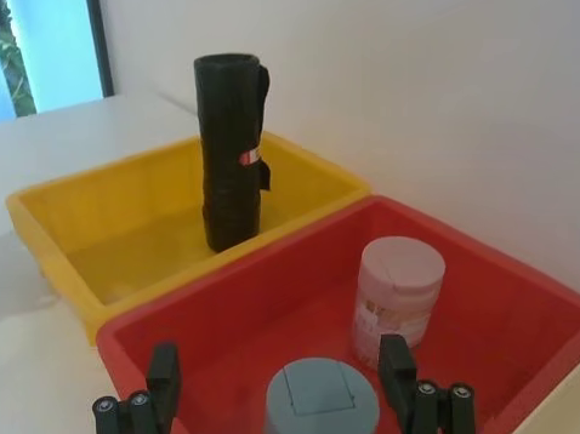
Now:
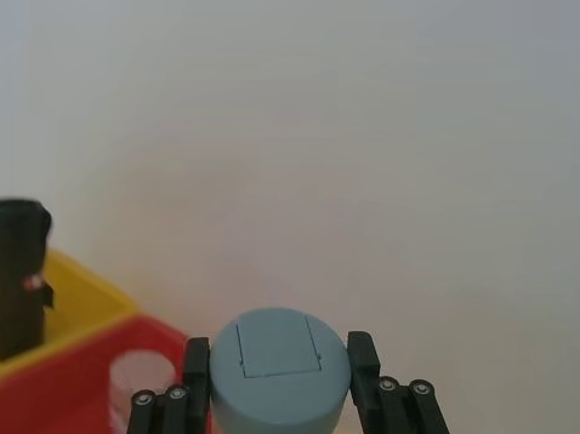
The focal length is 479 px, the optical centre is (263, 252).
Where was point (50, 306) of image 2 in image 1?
[267, 189]
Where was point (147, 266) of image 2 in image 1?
[369, 142]
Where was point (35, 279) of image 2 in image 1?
[252, 153]
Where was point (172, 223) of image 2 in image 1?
[410, 80]
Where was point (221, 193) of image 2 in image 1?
[494, 22]
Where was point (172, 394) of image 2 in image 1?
on the gripper
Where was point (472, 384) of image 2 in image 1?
out of view
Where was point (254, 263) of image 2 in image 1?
[540, 121]
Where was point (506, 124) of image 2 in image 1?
out of view
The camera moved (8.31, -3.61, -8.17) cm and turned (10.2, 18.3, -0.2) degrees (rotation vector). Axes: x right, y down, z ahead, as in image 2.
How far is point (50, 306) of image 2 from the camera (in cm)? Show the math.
In image 1: (267, 189)
Lens distortion: small
Without the rotation = (267, 189) rotated by (-10.2, -18.3, 0.2) degrees = (109, 274)
Disparity in x = 109 - 50 = 59 px
Pixels from centre = 109 - 263 = -154 px
Depth = (focal length * move right - pixels from centre * move ahead) / disparity = (479 * 8.31 - (-154) * (-8.17)) / 59 = (3980.49 - 1258.18) / 59 = 2722.31 / 59 = 46.1 cm
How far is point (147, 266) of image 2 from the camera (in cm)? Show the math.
In image 1: (369, 142)
Lens distortion: small
Without the rotation = (369, 142) rotated by (-10.2, -18.3, 0.2) degrees = (213, 231)
Disparity in x = 213 - 147 = 66 px
Pixels from centre = 213 - 263 = -50 px
Depth = (focal length * move right - pixels from centre * move ahead) / disparity = (479 * 8.31 - (-50) * (-8.17)) / 66 = (3980.49 - 408.5) / 66 = 3571.99 / 66 = 54.1 cm
